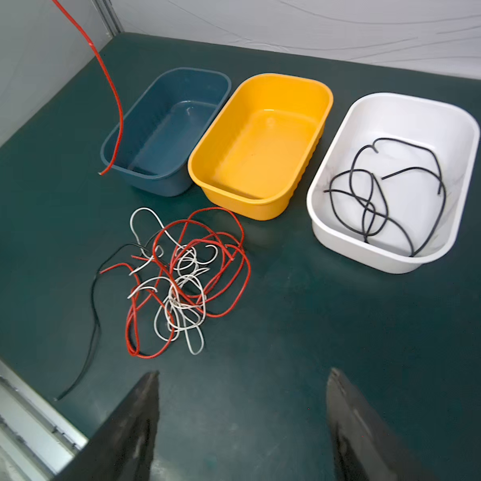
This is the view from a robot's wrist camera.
(1) What distance is the yellow bin @ (x=251, y=154) from the robot's fingertips, in mm?
Solution: ~419 millimetres
